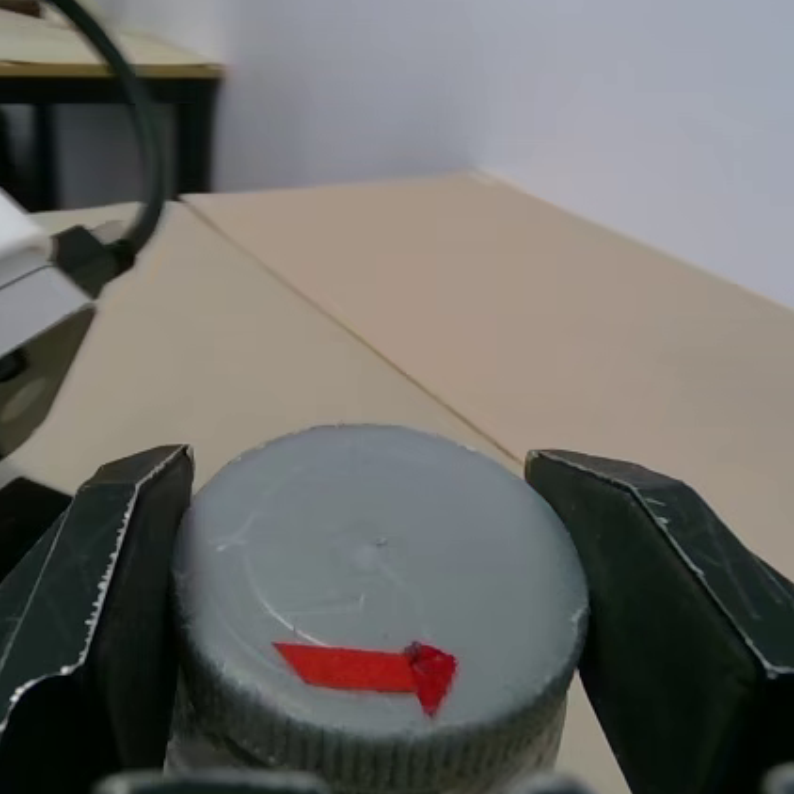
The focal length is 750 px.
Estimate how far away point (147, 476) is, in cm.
8.1
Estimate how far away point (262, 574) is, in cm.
7.8
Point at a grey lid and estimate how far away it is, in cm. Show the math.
Location: (360, 537)
Opposite edges: (179, 608), (586, 608)
Apparent size = 586 - 179 = 407 px
Physical size ≈ 4.2 cm
Distance from the camera = focal length · physical size / apparent size = 750 · 4.2 / 407 = 7.7 cm
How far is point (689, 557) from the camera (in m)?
0.066
